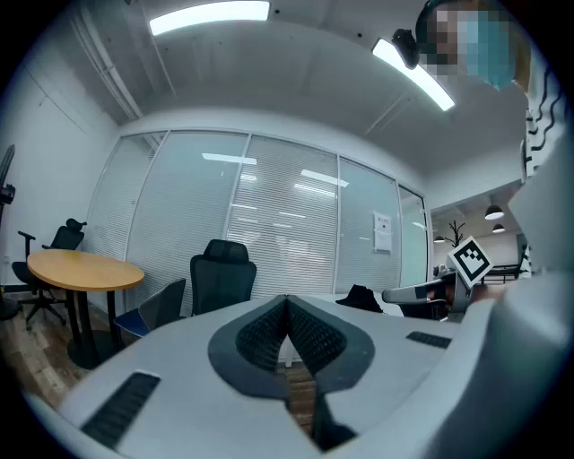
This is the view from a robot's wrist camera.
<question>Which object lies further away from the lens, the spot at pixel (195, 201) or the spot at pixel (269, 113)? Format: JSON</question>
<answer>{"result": "spot at pixel (269, 113)"}</answer>
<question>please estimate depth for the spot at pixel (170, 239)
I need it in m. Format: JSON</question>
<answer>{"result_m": 1.01}</answer>
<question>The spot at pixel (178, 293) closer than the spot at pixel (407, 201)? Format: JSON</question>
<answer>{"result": true}</answer>
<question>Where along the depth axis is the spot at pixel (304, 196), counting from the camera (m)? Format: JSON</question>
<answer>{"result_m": 1.35}</answer>
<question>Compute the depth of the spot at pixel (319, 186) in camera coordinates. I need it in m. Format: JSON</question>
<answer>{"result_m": 1.41}</answer>
